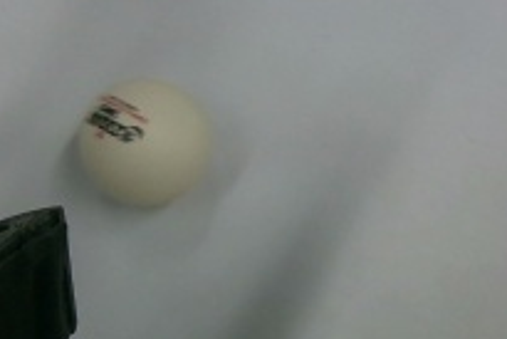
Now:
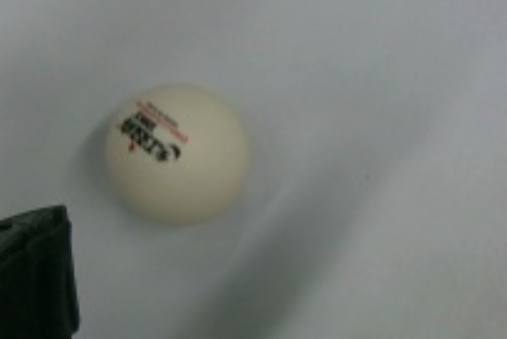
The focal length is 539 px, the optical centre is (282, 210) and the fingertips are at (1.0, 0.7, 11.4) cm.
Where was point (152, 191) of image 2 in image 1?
[118, 172]
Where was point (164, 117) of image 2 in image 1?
[125, 105]
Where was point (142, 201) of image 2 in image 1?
[110, 183]
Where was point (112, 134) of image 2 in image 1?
[82, 128]
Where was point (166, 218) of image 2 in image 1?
[134, 199]
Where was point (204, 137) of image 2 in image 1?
[164, 121]
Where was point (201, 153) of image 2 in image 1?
[162, 134]
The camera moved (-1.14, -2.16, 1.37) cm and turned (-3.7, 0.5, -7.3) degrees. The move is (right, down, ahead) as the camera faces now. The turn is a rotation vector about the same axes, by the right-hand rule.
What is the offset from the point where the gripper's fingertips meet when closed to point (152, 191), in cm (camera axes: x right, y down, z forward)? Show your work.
In image 1: (118, 172)
Lens distortion: small
Without the rotation = (118, 172) rotated by (3.7, -0.5, 7.3) degrees = (120, 116)
Parallax in y = 116 - 191 = -75 px
Pixels from centre = 116 - 210 = -94 px
Depth = (focal length * move down - pixels from centre * move ahead) / parallax = (539 * (-2.16) - (-94) * 1.37) / (-75) = (-1164.24 - (-128.78)) / (-75) = -1035.46 / (-75) = 13.8 cm
Right of the camera = (x - centre x) * depth / focal length = (152 - 282) * 13.8 / 539 = -3.3 cm
Down from the camera = (y - centre y) * depth / focal length = (191 - 210) * 13.8 / 539 = -0.5 cm
From the fingertips = (right, down, depth) - fingertips = (-3.3, -0.5, 13.8) - (1.0, 0.7, 11.4) = (-4.3, -1.2, 2.4) cm
If I closed now, would that point be between the fingertips? no
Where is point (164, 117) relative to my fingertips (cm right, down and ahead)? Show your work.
In image 1: (125, 105)
Lens distortion: small
Without the rotation = (125, 105) rotated by (3.7, -0.5, 7.3) degrees = (134, 48)
Parallax in y = 48 - 117 = -69 px
Pixels from centre = 48 - 210 = -162 px
Depth = (focal length * move down - pixels from centre * move ahead) / parallax = (539 * (-2.16) - (-162) * 1.37) / (-69) = (-1164.24 - (-221.94)) / (-69) = -942.3 / (-69) = 13.7 cm
Right of the camera = (x - centre x) * depth / focal length = (164 - 282) * 13.7 / 539 = -3.0 cm
Down from the camera = (y - centre y) * depth / focal length = (117 - 210) * 13.7 / 539 = -2.4 cm
From the fingertips = (right, down, depth) - fingertips = (-3.0, -2.4, 13.7) - (1.0, 0.7, 11.4) = (-4.0, -3.1, 2.3) cm
If I closed now, would that point be between the fingertips? no
